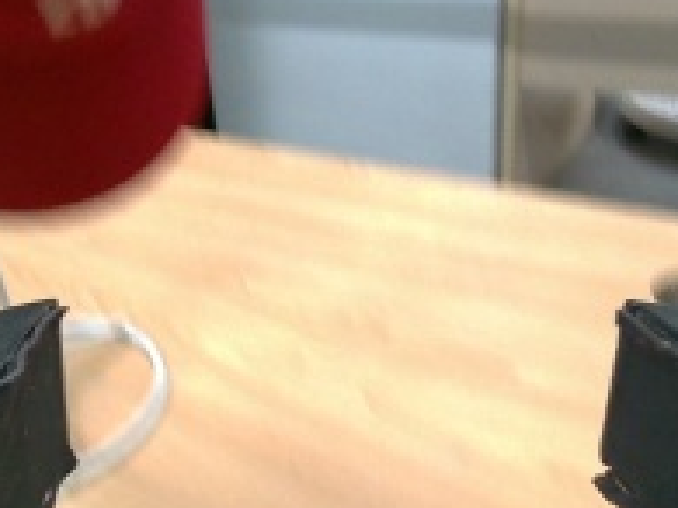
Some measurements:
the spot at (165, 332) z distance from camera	0.43 m
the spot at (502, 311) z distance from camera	0.42 m
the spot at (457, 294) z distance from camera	0.44 m
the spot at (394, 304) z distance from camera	0.44 m
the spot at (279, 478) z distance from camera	0.33 m
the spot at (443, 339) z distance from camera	0.41 m
